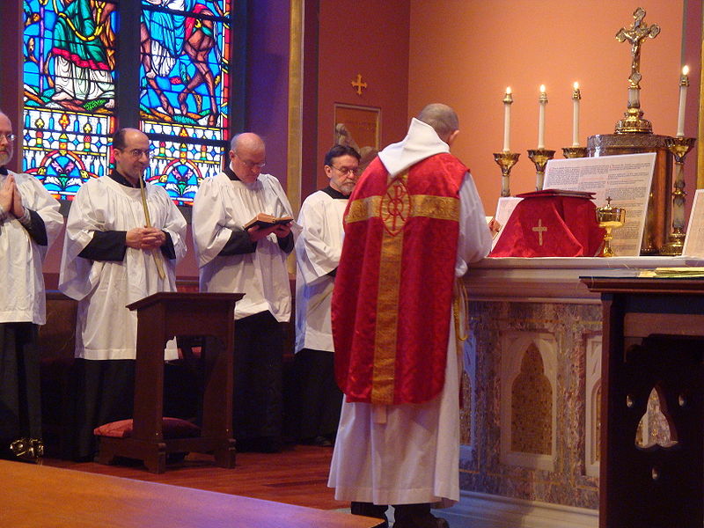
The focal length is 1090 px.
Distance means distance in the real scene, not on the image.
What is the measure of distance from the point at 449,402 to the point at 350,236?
767 millimetres

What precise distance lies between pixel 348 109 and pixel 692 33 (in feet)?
10.1

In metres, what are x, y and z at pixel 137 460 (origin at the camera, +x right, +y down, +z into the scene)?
(-1.20, 1.10, 6.09)

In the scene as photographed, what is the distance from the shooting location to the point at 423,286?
13.4ft

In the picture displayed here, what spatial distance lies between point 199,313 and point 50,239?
928mm

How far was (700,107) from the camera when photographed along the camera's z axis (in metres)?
7.41

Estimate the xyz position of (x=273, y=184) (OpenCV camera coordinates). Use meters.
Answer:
(-0.50, -0.51, 6.93)

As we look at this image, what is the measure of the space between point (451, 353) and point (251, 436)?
2.81 meters

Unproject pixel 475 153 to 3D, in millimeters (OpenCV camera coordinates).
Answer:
(1058, -945, 9328)

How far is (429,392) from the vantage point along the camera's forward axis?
4.00 meters

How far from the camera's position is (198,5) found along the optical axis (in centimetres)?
962

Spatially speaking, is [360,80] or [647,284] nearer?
[647,284]

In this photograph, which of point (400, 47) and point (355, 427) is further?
point (400, 47)

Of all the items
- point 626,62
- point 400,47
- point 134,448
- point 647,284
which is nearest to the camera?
point 647,284

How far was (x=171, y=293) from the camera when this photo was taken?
18.7 ft

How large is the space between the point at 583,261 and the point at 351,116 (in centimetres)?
570

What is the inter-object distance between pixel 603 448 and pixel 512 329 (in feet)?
3.86

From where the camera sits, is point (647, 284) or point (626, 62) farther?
point (626, 62)

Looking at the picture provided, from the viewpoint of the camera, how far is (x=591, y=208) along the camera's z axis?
4320 millimetres

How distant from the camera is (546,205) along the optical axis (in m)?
4.28

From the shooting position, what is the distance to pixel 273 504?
1229mm

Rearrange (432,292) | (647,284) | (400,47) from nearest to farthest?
(647,284) → (432,292) → (400,47)

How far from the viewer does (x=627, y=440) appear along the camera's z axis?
10.8ft
